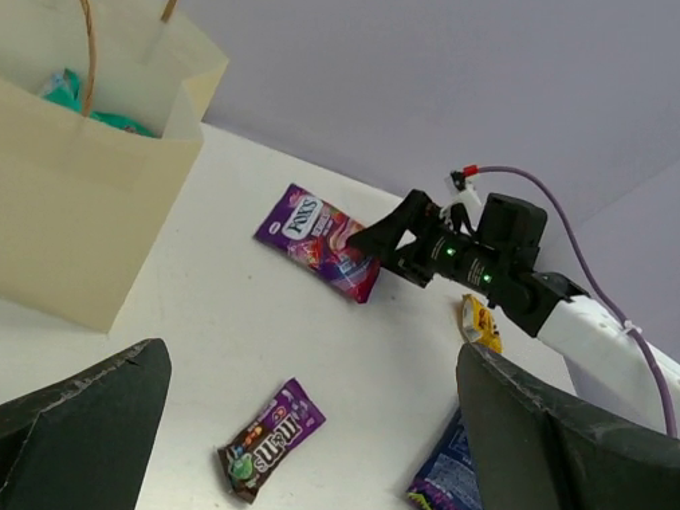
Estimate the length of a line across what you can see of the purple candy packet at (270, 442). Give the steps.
True span ~ 4.9 cm
Endpoints: (250, 422), (285, 457)
Span in the image = sqrt((285 - 250)**2 + (457 - 422)**2) = 49 px
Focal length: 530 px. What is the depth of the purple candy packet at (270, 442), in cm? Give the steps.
Depth = focal length * true span / span in the image = 530 * 4.9 / 49 = 53.0 cm
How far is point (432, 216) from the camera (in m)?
0.679
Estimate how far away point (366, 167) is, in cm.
86.4
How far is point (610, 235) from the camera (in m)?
0.980
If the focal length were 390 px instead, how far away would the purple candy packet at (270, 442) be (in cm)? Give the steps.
Depth = focal length * true span / span in the image = 390 * 4.9 / 49 = 39.0 cm
